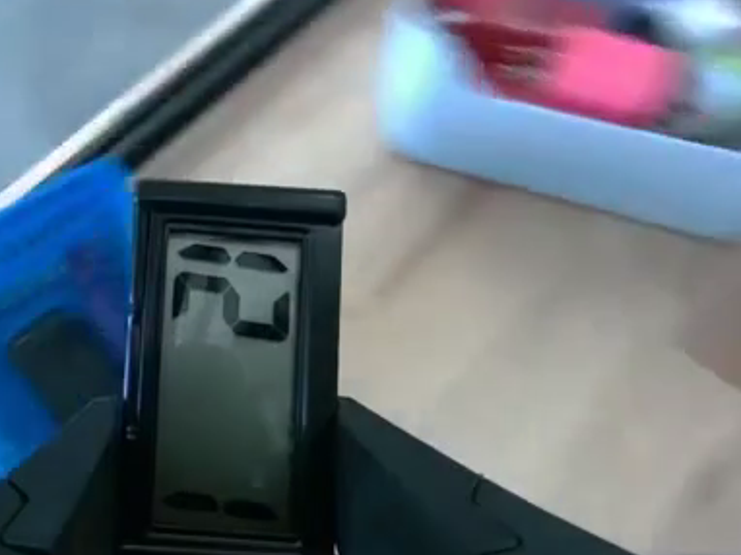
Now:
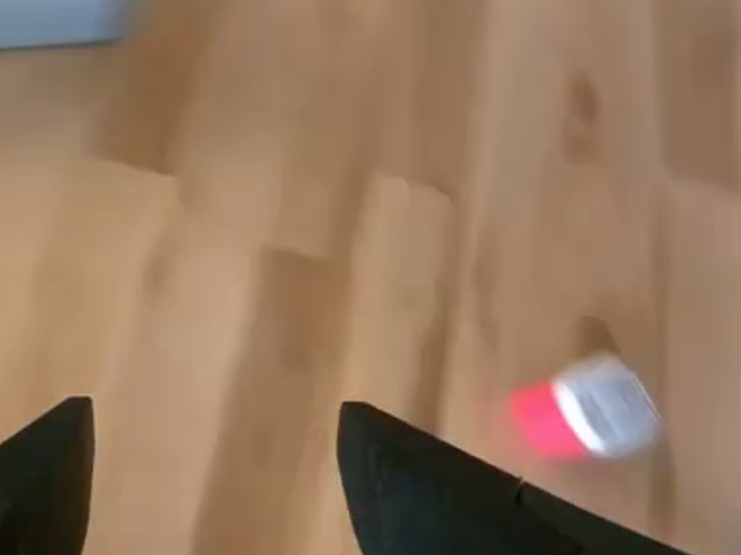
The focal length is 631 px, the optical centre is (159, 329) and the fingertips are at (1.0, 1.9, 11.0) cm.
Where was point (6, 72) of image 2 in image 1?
[610, 232]
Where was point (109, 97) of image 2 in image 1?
[704, 295]
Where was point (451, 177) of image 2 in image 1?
out of view
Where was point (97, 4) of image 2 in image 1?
out of view
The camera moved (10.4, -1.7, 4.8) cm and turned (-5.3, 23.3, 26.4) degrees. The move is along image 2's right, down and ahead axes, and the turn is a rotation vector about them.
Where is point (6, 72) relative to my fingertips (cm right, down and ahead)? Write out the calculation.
Match in image 1: (610, 232)
Lens distortion: small
Without the rotation = (610, 232) rotated by (5.3, -23.3, -26.4) degrees = (224, 79)
Shift in x = 224 - 6 = 218 px
Pixels from centre = 224 - 159 = 65 px
Depth = (focal length × move right - pixels from centre × move ahead) / shift = (631 × 10.4 - 65 × 4.8) / 218 = (6562.4 - 312) / 218 = 6250.4 / 218 = 28.7 cm
Right of the camera = (x - centre x) × depth / focal length = (6 - 159) × 28.7 / 631 = -7.0 cm
Down from the camera = (y - centre y) × depth / focal length = (72 - 329) × 28.7 / 631 = -11.7 cm
From the fingertips = (right, down, depth) - fingertips = (-7.0, -11.7, 28.7) - (1.0, 1.9, 11.0) = (-8.0, -13.6, 17.7) cm
Between the fingers? no
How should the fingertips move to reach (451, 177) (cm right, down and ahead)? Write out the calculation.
Match in image 1: out of view, so can't triangulate
Depth by eye ≈ 28.6 cm
Right of the camera ≈ 13.4 cm
Down from the camera ≈ -6.9 cm
From the fingertips = (right, down, depth) - fingertips = (13.4, -6.9, 28.6) - (1.0, 1.9, 11.0) = (12.4, -8.8, 17.6) cm
Between the fingers? no
